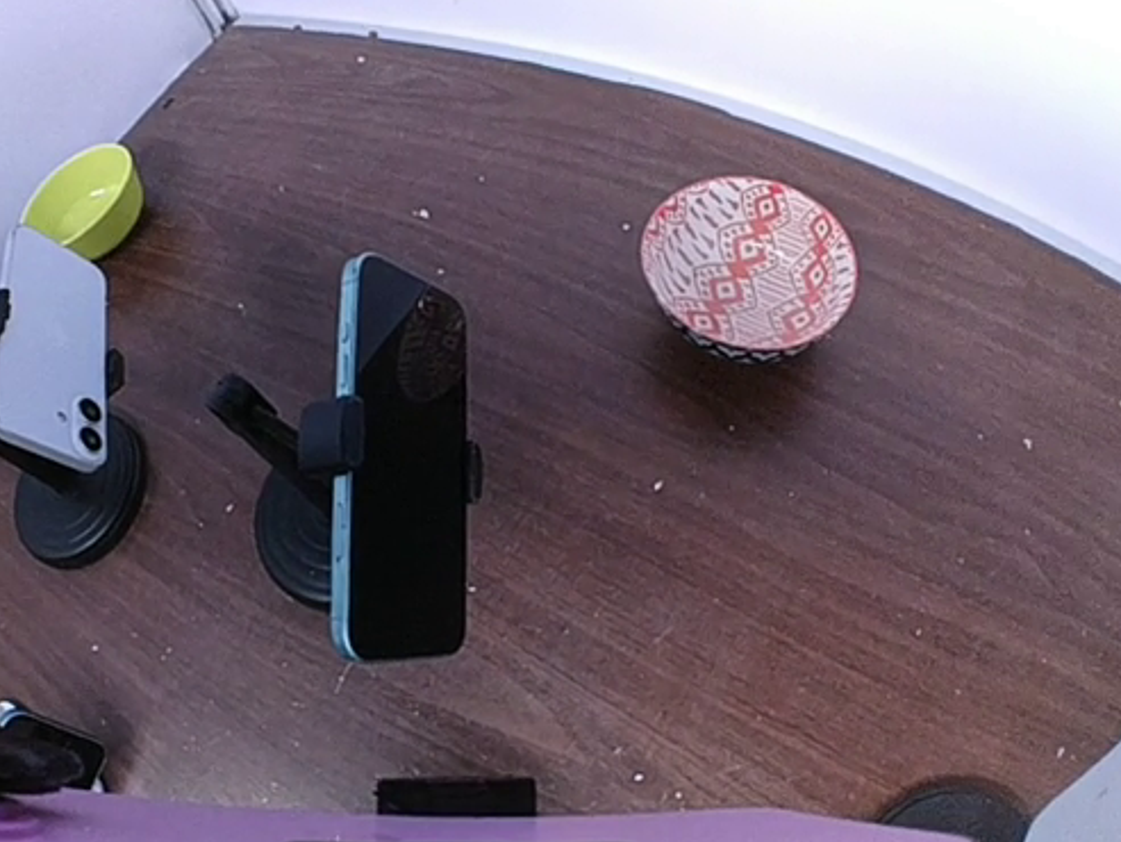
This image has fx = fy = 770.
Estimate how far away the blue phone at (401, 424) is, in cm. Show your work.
Real size ≈ 14.3 cm
Endpoints: (397, 657), (404, 272)
Size in pixels = √((404 − 397)² + (657 − 272)²) = 385 px
Depth = focal length × real size / size in pixels = 770 × 14.3 / 385 = 28.6 cm
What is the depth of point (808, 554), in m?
0.368
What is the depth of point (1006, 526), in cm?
34.3
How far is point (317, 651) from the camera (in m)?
0.415
